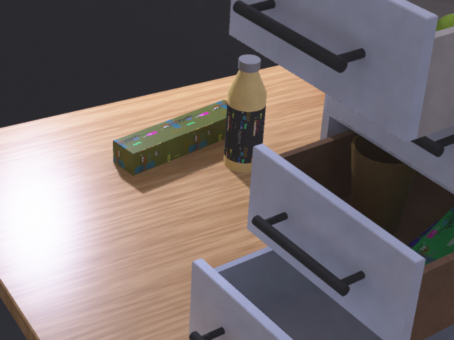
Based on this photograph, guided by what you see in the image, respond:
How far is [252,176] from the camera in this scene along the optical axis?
1042mm

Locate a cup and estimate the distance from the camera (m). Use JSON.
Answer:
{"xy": [379, 184], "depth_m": 1.033}

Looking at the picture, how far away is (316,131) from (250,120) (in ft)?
0.618

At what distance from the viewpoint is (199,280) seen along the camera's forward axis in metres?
1.048

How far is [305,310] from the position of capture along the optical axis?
3.777 feet

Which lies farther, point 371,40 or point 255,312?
point 255,312

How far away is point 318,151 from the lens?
1.076 m

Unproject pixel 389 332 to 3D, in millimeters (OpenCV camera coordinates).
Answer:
(149, 150, 928)

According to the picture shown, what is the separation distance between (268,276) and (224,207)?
0.238 metres

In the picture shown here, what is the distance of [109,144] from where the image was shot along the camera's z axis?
147.1 cm

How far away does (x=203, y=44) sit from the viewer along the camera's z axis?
3736mm

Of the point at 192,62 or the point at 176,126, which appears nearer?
the point at 176,126

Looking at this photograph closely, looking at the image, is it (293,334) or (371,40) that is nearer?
(371,40)

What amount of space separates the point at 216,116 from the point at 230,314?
521 mm

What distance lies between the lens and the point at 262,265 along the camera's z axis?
3.635ft

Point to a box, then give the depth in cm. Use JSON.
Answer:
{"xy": [171, 139], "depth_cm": 142.1}

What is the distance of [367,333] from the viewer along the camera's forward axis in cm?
112.3

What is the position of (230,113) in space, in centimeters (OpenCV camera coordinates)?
(0.5, -7.8, 138.5)

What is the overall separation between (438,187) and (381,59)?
0.427 metres
